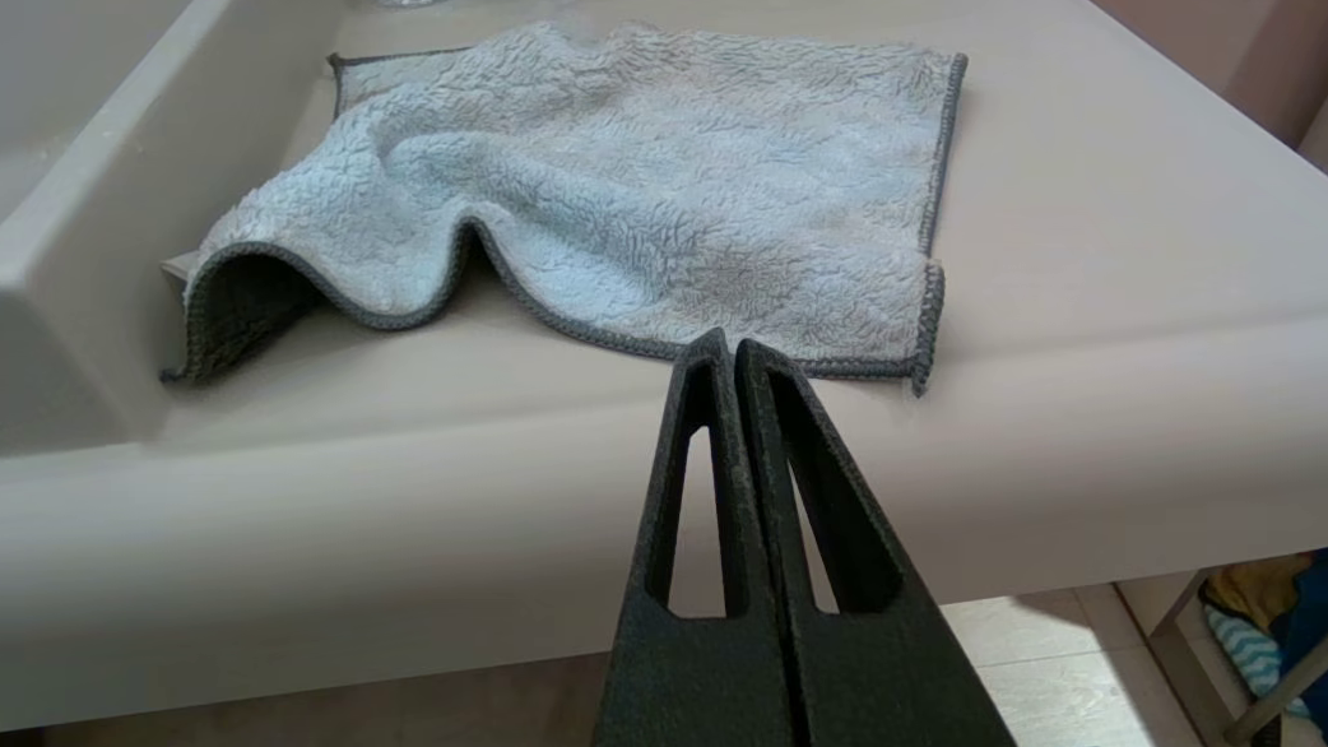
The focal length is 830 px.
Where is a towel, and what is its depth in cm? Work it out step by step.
Position in the image: (656, 236)
Endpoints: (244, 199), (936, 211)
Size in pixels = √((936 − 244)² + (211 − 199)²) = 692 px
Actual size ≈ 21.4 cm
Depth = focal length × actual size ÷ size in pixels = 830 × 21.4 ÷ 692 = 25.7 cm
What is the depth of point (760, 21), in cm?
39.8
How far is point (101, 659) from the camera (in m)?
0.211
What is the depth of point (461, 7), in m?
0.427
